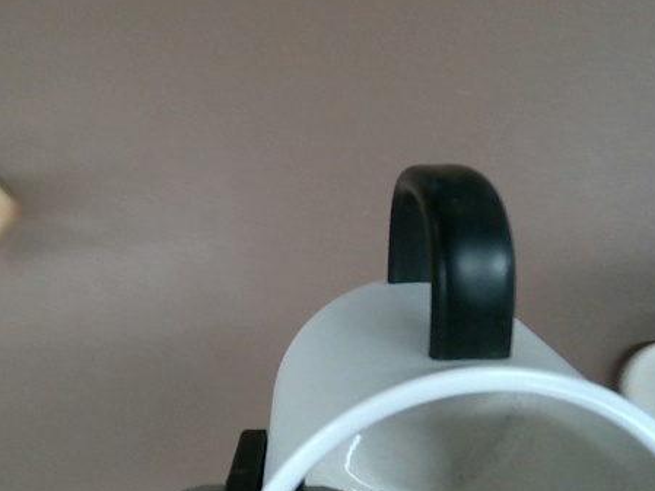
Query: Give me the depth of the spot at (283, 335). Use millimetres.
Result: Somewhere near 449 mm.
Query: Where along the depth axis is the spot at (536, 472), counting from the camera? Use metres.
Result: Looks like 0.170 m.
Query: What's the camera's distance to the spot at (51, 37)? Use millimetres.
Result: The depth is 470 mm.
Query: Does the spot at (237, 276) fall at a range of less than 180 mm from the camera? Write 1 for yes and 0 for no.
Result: 0
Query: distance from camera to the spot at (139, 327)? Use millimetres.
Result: The depth is 459 mm.
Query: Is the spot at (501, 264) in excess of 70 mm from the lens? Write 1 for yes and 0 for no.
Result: 1
